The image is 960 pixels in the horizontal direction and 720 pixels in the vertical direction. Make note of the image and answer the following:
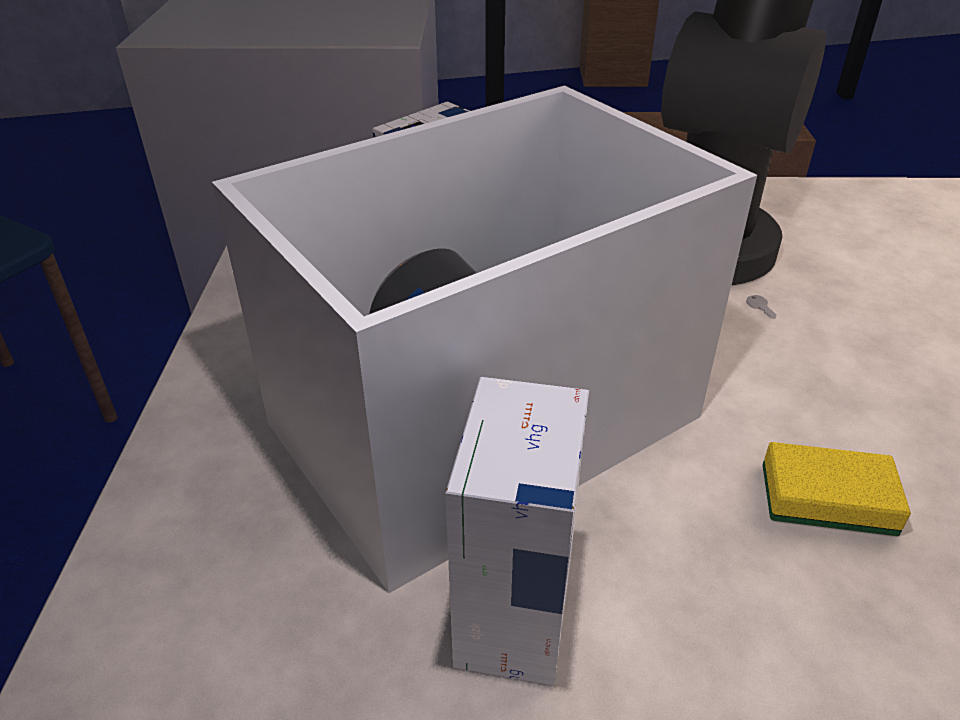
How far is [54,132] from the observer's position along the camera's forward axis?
3041mm

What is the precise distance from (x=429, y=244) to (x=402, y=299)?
101 millimetres

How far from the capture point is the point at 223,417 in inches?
26.39

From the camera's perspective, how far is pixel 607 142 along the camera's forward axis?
62.6 centimetres

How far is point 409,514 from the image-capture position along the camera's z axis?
19.81 inches

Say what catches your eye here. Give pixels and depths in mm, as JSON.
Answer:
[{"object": "sponge", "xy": [834, 489], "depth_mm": 573}, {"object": "key", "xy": [760, 305], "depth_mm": 789}]

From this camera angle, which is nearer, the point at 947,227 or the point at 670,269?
the point at 670,269

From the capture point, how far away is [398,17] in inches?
71.64

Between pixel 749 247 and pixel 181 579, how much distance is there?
1.997ft

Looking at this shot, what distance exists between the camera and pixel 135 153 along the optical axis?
113.94 inches

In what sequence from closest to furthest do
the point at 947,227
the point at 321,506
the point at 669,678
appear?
the point at 669,678
the point at 321,506
the point at 947,227

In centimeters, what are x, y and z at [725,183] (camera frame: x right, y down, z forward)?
(16.0, -11.5, 52.1)

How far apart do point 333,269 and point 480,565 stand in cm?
27.9

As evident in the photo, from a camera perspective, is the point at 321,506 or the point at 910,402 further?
the point at 910,402

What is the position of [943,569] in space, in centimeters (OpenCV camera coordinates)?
(31.9, 14.4, 55.0)

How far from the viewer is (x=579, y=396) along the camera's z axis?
446mm

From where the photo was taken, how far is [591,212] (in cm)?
67.4

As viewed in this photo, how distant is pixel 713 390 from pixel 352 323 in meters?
0.40
